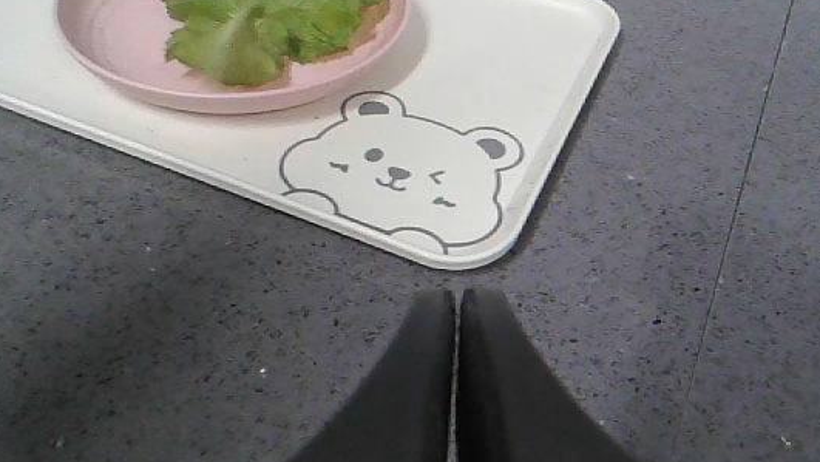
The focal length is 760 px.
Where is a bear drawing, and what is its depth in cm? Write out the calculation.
Pixel: (400, 172)
Endpoints: (310, 137), (498, 200)
Size in the image = sqrt((498 - 310)^2 + (200 - 137)^2) = 198 px
Physical size: about 10.4 cm
Depth = focal length * physical size / size in the image = 760 * 10.4 / 198 = 39.9 cm
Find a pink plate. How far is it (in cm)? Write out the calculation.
Pixel: (115, 23)
Endpoints: (57, 16), (406, 16)
Size in the image = 406 - 57 = 349 px
Physical size: about 19.2 cm
Depth = focal length * physical size / size in the image = 760 * 19.2 / 349 = 41.8 cm
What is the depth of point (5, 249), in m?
0.326
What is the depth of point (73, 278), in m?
0.318
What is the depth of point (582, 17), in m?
0.523
